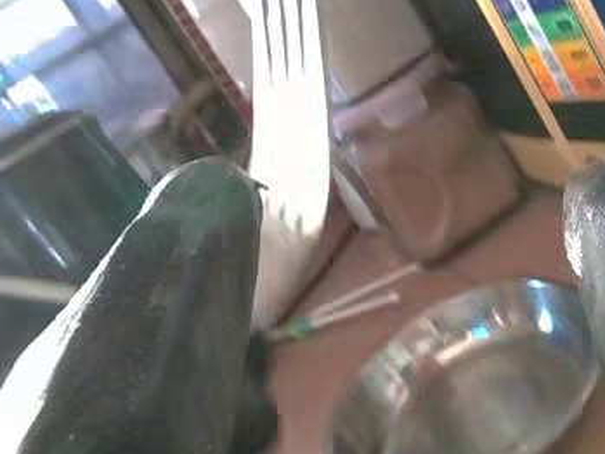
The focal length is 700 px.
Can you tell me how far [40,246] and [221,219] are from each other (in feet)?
1.57

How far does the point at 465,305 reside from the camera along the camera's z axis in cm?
44.0

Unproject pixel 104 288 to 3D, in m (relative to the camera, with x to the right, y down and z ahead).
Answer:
(-0.019, 0.006, 0.071)

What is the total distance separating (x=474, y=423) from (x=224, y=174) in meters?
0.34

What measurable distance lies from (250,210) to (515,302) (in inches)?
13.80

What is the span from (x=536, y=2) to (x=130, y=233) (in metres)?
0.37

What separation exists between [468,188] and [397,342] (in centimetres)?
15.4

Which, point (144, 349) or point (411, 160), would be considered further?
point (411, 160)

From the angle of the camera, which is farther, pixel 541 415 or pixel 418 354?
pixel 418 354

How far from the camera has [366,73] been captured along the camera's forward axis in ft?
1.81

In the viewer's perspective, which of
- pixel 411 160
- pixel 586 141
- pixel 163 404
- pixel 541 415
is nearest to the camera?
pixel 163 404

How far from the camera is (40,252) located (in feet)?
1.73

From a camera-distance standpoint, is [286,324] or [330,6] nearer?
[330,6]

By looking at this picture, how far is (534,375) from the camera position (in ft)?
1.27

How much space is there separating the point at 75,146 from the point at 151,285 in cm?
50.1

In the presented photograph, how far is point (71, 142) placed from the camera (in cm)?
54.2

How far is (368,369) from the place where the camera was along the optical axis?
1.502ft

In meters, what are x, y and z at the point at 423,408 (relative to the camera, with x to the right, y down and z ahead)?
(0.075, 0.111, 0.433)

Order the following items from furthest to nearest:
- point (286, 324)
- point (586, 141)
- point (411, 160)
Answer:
point (286, 324), point (411, 160), point (586, 141)

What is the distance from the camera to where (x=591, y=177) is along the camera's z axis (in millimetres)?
90

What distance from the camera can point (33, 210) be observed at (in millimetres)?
525

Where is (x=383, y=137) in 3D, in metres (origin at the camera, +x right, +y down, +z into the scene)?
(0.064, -0.071, 0.539)

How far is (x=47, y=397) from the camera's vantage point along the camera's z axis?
6.4 cm
